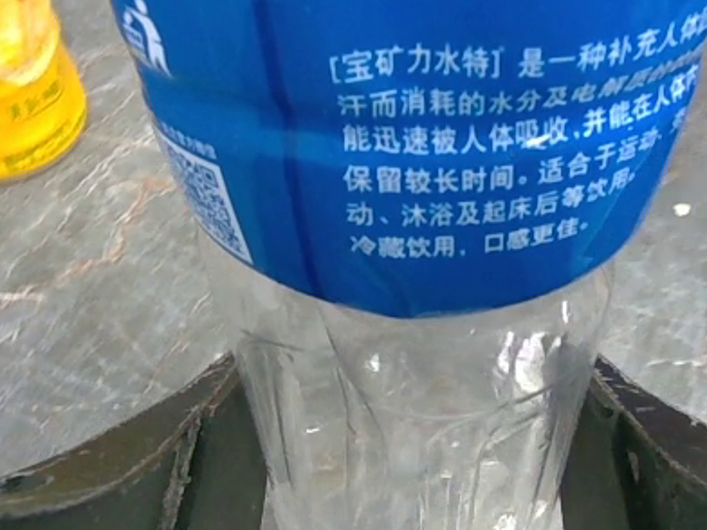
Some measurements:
**Guess how far the surface at x=386, y=186 is from the lens.
A. 0.12 metres B. 0.07 metres**
B. 0.07 metres

**between the surface at x=615, y=74 and the surface at x=74, y=314 which is further from camera
A. the surface at x=615, y=74 B. the surface at x=74, y=314**
B. the surface at x=74, y=314

**Length of the straight line joining the surface at x=386, y=186 and the surface at x=11, y=231?
A. 0.98 metres B. 0.13 metres C. 0.26 metres D. 0.50 metres**
C. 0.26 metres

**Depth reading at the surface at x=11, y=231?
A. 0.29 metres B. 0.16 metres**
A. 0.29 metres

**Which has the larger depth value, the surface at x=341, y=17 or the surface at x=244, y=487?
A. the surface at x=341, y=17 B. the surface at x=244, y=487**
B. the surface at x=244, y=487

**0.47 metres — is the surface at x=53, y=208 closer than that to the camera?
A. No B. Yes**
B. Yes

